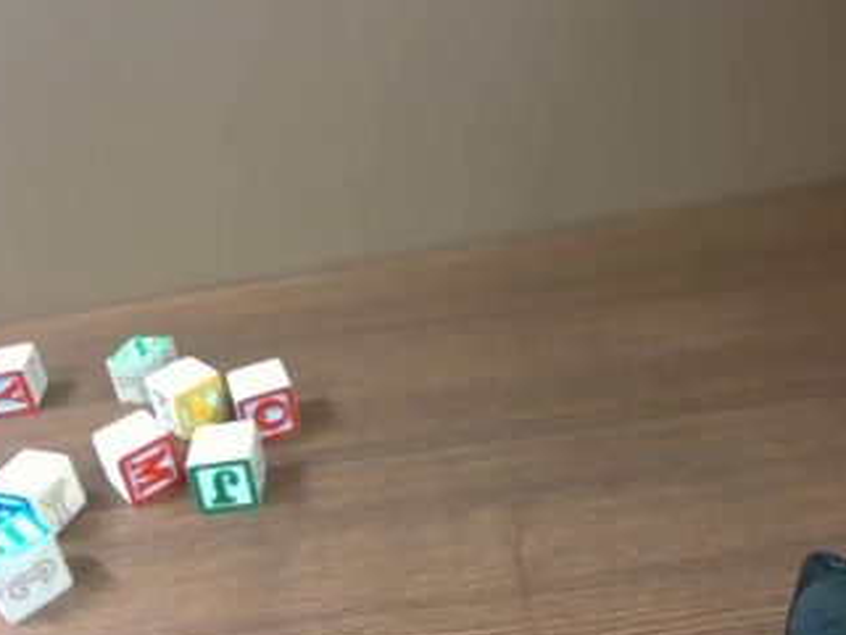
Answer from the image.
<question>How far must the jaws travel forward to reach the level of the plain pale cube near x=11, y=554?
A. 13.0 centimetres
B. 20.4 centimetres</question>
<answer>B</answer>
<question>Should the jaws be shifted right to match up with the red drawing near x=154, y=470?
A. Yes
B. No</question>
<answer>B</answer>
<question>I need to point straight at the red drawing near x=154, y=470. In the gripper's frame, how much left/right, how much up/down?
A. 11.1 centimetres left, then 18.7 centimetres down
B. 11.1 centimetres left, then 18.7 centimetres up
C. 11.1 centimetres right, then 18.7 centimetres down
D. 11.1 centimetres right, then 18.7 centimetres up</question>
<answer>A</answer>
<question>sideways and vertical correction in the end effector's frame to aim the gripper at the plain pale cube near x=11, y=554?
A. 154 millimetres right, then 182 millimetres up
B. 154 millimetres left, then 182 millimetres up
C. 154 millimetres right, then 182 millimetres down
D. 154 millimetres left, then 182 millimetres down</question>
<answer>D</answer>
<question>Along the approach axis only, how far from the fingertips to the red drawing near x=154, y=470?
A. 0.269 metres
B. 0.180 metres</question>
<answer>A</answer>
